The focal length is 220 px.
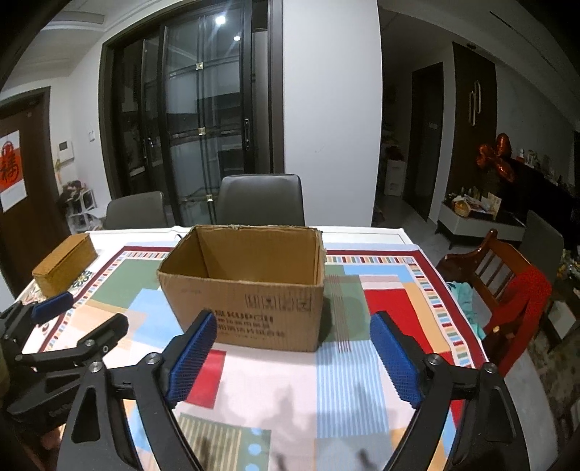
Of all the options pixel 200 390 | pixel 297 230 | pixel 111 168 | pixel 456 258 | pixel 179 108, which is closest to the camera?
pixel 200 390

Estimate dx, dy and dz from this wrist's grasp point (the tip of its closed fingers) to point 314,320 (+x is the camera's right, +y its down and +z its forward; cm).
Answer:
(2.7, 5.6, 15.2)

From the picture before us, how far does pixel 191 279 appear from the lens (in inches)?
10.34

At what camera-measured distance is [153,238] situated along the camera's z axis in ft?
2.230

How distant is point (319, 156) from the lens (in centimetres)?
127.5

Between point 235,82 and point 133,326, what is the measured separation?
147.3 cm

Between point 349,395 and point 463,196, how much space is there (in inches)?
94.86

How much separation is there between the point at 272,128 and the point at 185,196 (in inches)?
35.16

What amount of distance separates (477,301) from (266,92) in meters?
1.568

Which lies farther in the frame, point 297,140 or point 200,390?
point 297,140

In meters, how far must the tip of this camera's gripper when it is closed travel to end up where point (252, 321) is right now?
0.187

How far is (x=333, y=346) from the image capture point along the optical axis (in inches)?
13.49

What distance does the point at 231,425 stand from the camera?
0.734 feet

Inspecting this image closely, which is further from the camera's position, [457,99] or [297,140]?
[457,99]

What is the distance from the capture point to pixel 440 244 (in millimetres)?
2031

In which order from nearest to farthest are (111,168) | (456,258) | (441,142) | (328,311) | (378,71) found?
(328,311) < (456,258) < (378,71) < (111,168) < (441,142)

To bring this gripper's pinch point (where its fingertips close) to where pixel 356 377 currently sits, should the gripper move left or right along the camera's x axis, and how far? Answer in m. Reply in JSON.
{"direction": "right", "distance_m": 0.094}

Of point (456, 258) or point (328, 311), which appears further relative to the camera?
point (456, 258)

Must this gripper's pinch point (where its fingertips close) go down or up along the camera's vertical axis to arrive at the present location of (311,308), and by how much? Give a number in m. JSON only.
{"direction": "down", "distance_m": 0.035}

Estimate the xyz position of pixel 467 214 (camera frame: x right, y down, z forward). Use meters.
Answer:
(1.705, -0.344, 1.684)

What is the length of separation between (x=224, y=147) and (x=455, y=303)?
1.533 meters

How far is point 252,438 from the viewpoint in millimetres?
210

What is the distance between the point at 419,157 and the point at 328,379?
3291 millimetres

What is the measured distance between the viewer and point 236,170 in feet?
4.813

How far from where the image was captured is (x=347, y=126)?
3.807 ft

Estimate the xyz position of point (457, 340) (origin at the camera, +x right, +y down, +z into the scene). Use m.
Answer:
(0.311, 0.172, 0.314)

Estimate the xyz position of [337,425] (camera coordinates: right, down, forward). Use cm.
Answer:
(5.9, 23.3, 22.6)
